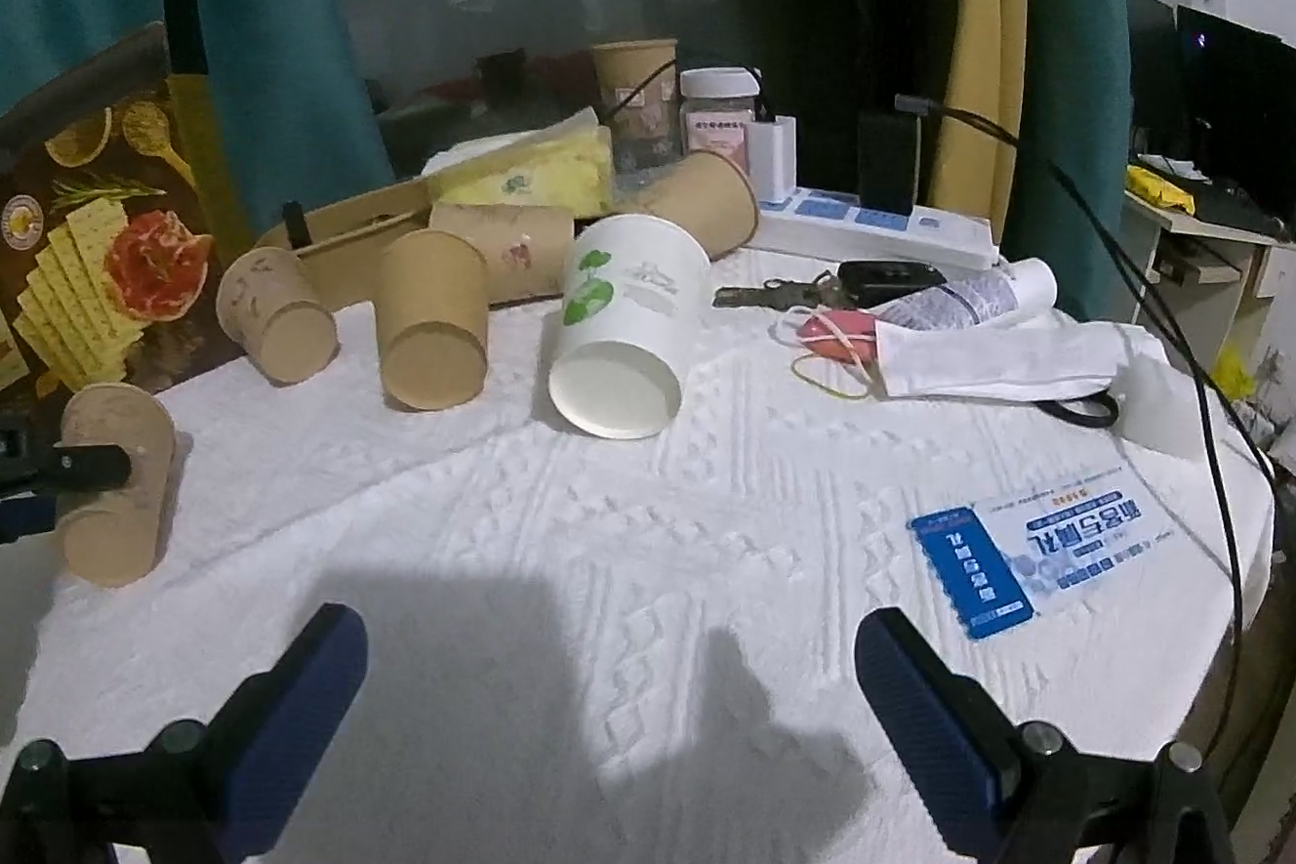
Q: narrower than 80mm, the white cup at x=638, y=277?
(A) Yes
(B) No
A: (A)
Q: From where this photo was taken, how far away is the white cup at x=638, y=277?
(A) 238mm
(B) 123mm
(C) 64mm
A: (A)
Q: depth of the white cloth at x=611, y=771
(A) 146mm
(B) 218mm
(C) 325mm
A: (A)
